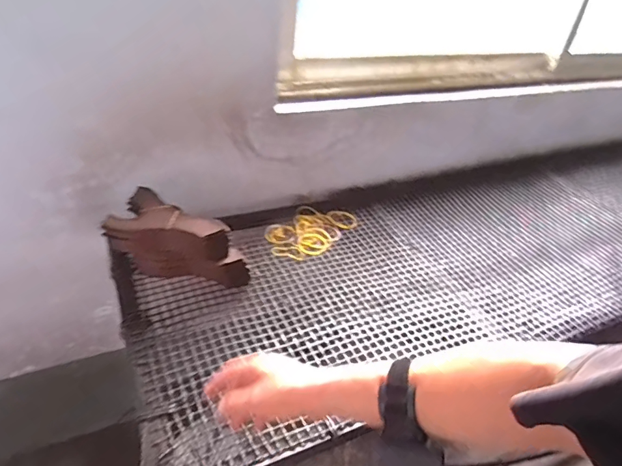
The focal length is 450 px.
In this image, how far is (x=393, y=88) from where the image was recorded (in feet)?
3.81

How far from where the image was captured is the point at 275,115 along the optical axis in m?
0.97

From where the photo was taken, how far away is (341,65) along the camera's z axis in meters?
1.10

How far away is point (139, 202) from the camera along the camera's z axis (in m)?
0.89

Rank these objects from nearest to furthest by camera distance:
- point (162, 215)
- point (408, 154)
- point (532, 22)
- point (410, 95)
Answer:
point (162, 215), point (410, 95), point (408, 154), point (532, 22)

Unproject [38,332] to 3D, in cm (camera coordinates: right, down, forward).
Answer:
(-66.7, 24.4, 109.8)

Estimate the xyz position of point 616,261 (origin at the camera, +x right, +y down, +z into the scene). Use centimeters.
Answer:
(77.9, 7.4, 114.9)

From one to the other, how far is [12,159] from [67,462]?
88.3 cm

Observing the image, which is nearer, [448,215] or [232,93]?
[232,93]

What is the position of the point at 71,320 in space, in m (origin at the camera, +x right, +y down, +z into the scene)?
(-0.605, 0.222, 1.138)

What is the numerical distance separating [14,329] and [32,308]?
0.06m

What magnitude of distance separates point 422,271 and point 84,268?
83.7 cm

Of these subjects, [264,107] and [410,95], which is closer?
[264,107]

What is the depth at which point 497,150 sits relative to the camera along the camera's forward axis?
1469mm

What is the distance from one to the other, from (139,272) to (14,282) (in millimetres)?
399

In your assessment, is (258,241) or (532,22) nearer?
(258,241)

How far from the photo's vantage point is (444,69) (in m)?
1.20

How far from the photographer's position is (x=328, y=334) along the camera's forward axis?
0.83 m

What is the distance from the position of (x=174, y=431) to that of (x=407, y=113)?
89.7 centimetres

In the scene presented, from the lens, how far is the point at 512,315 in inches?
36.83

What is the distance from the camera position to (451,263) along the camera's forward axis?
1039 mm

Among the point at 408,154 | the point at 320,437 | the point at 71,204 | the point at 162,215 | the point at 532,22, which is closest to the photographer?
the point at 320,437

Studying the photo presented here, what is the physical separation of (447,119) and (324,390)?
0.97m
